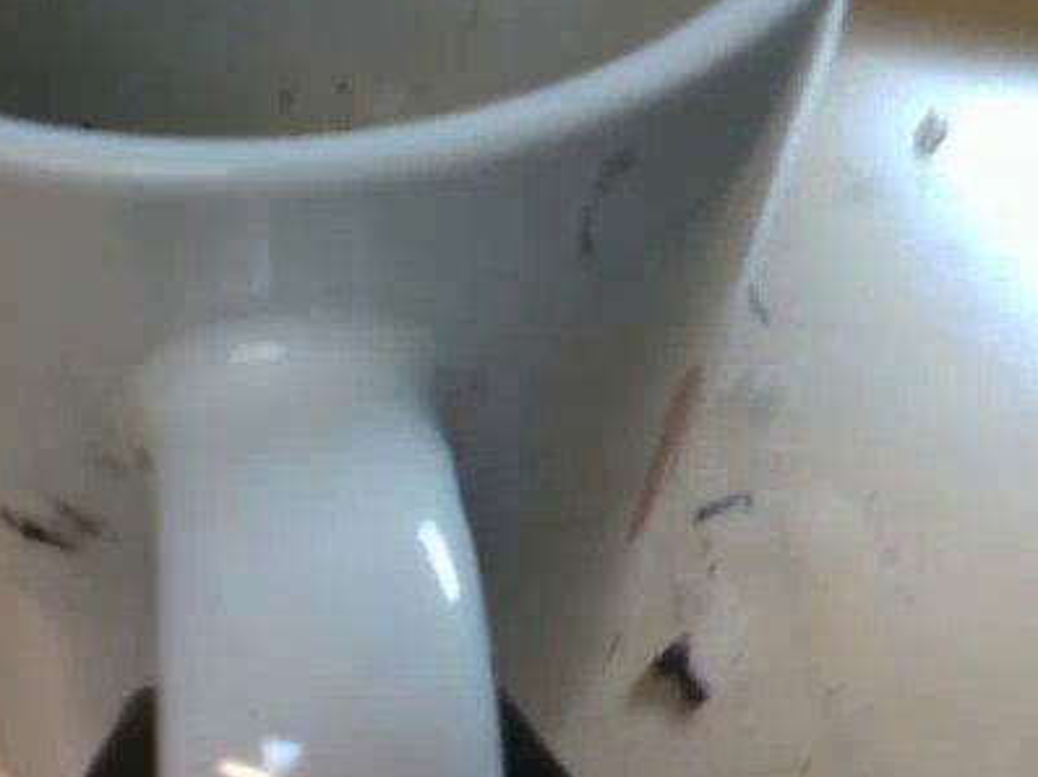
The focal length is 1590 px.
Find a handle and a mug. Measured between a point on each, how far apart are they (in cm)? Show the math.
Handle: pixel (329, 731), depth ≈ 7.5 cm
Mug: pixel (243, 183), depth ≈ 8.4 cm
Gap in the image plane ≈ 2.8 cm
Depth gap = 8.4 - 7.5 = 0.9 cm
Distance = √(gap in the image plane² + depth gap²) = √(2.8² + 0.9²) = 2.9 cm
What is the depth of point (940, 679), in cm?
23.2
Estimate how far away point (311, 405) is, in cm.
9.0
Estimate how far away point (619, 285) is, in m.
0.102
